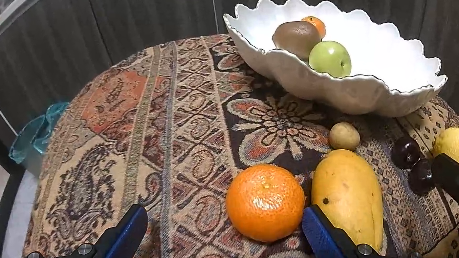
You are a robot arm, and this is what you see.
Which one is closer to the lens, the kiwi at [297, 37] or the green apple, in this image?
the green apple

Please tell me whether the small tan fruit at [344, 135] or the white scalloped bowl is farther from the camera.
the white scalloped bowl

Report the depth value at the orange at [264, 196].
4.0 inches

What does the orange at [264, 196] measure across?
1.7 inches

